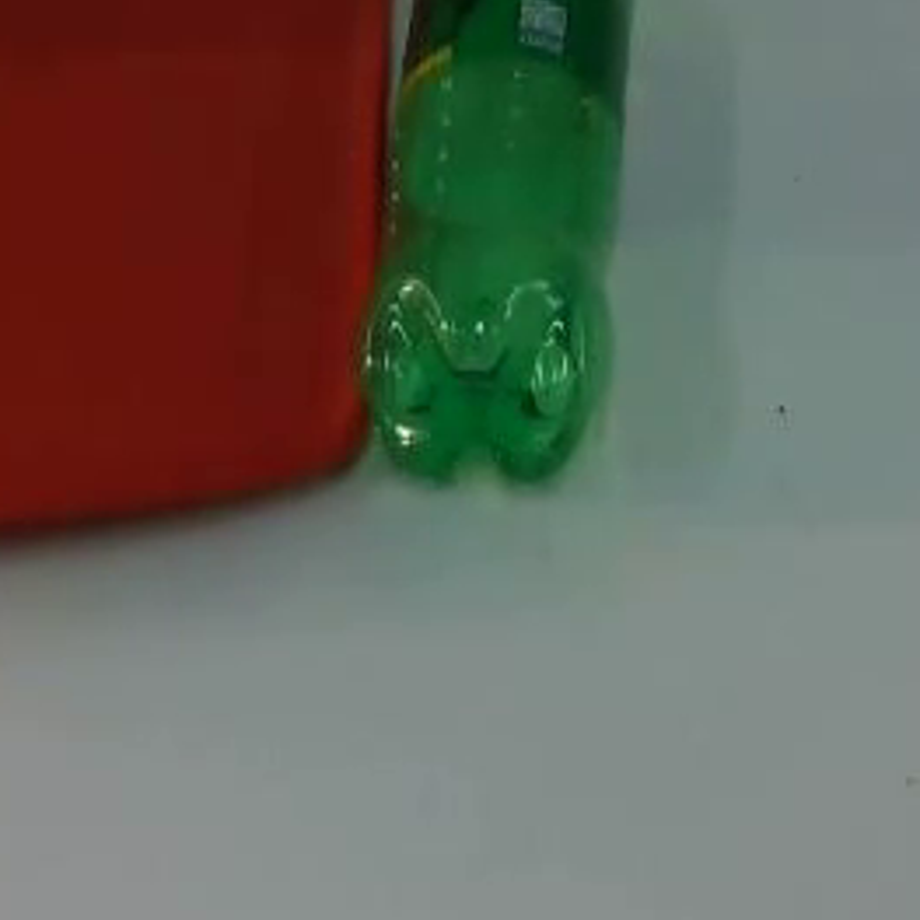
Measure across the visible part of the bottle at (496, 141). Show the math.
Physical size ≈ 5.8 cm
Opposite edges: (392, 135), (622, 149)
Apparent size = √((622 − 392)² + (149 − 135)²) = 230 px
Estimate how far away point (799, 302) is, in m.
0.551
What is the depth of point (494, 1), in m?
0.543
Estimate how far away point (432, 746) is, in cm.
46.8
